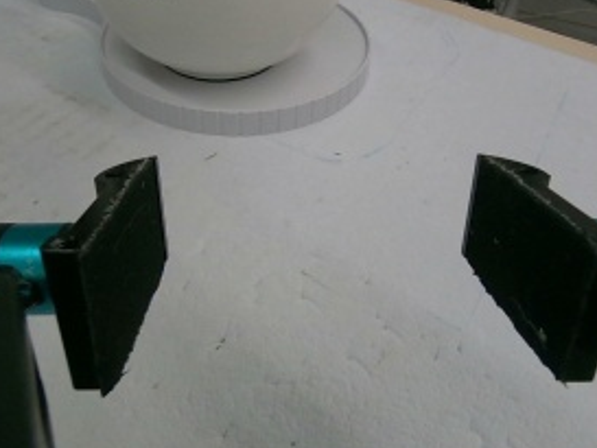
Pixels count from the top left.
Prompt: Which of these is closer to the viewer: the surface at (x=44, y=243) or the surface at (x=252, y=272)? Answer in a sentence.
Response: The surface at (x=44, y=243) is nearer the lens.

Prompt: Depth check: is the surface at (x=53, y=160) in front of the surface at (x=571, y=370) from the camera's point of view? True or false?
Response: false

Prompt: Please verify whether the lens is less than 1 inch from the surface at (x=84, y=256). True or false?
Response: false

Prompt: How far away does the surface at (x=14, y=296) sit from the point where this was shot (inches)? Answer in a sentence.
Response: I'd say 2.7 inches.

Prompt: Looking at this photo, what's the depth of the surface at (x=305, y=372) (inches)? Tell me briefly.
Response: 6.6 inches or so.

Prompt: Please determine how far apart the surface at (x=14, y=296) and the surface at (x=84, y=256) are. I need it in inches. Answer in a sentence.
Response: I get 0.4 inches.

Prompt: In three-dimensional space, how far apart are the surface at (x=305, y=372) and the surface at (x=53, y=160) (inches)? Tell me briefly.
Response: About 6.2 inches, straight-line.

